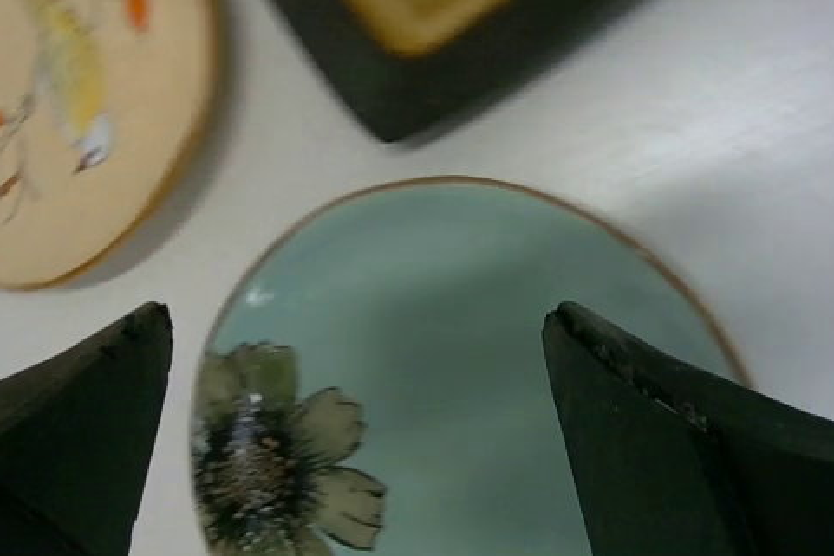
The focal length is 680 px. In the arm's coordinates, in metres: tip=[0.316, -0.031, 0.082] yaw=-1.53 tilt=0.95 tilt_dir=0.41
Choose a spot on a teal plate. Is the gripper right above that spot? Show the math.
Teal plate: at (382, 473)
Going straight down, the gripper lands at: (479, 285)
Offset right in the image ≈ -0.038 m
Offset up in the image ≈ -0.071 m
Image right, in the arm's axes = (cos(yaw), sin(yaw)) = (cos(-1.53), sin(-1.53)) = (0.041, -0.999)
Image up, in the arm's axes = (-sin(yaw), cos(yaw)) = (0.999, 0.041)
Move = offset right × image right + offset up × image up = -0.038 × (0.041, -0.999) + (-0.071) × (0.999, 0.041) = (-0.072, 0.035) m
Goal = tip + move = (0.316, -0.031) + (-0.072, 0.035) = (0.244, 0.004) m
Length of the move = √((-0.072)² + 0.035²) = 0.080 m
Lined up (within 0.02 m)? 0.080 ≥ 0.02, so no
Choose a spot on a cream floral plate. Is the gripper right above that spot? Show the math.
Cream floral plate: at (51, 42)
Going straight down, the gripper lands at: (479, 285)
Offset right in the image ≈ -0.201 m
Offset up in the image ≈ 0.106 m
Image right, in the arm's axes = (cos(yaw), sin(yaw)) = (cos(-1.53), sin(-1.53)) = (0.041, -0.999)
Image up, in the arm's axes = (-sin(yaw), cos(yaw)) = (0.999, 0.041)
Move = offset right × image right + offset up × image up = -0.201 × (0.041, -0.999) + 0.106 × (0.999, 0.041) = (0.098, 0.205) m
Goal = tip + move = (0.316, -0.031) + (0.098, 0.205) = (0.414, 0.174) m
Length of the move = √(0.098² + 0.205²) = 0.227 m
Lined up (within 0.02 m)? 0.227 ≥ 0.02, so no
